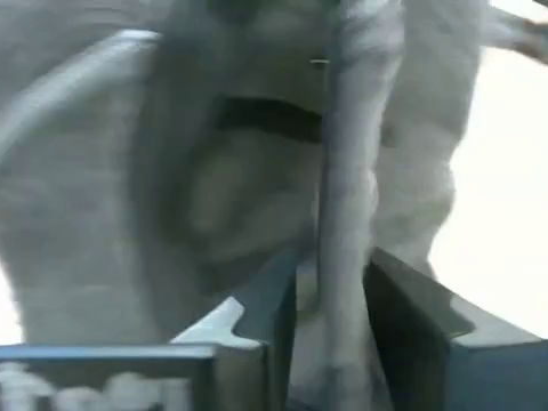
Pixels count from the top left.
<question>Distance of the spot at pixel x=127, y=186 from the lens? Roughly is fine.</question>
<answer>Looks like 14 centimetres.</answer>
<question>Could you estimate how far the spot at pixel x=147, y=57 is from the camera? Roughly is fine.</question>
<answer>About 13 centimetres.</answer>
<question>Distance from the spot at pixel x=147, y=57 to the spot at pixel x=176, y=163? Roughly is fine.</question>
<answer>Around 4 centimetres.</answer>
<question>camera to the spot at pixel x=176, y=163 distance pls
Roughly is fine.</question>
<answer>Close to 14 centimetres.</answer>
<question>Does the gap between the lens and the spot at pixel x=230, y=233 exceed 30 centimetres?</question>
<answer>no</answer>
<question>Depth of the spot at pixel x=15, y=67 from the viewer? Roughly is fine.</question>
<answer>I'd say 15 centimetres.</answer>
